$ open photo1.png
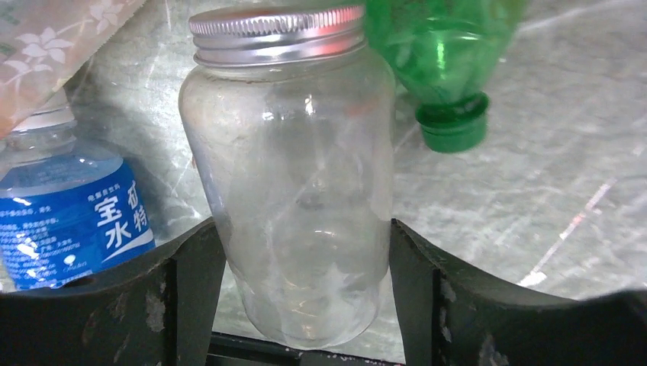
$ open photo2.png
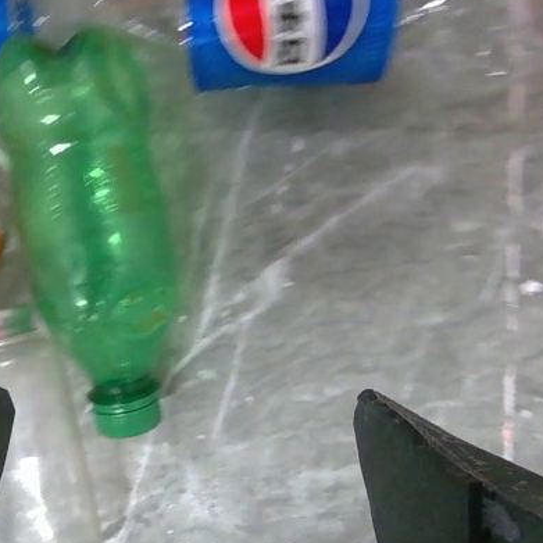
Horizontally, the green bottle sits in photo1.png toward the right.
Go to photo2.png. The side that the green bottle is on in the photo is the left.
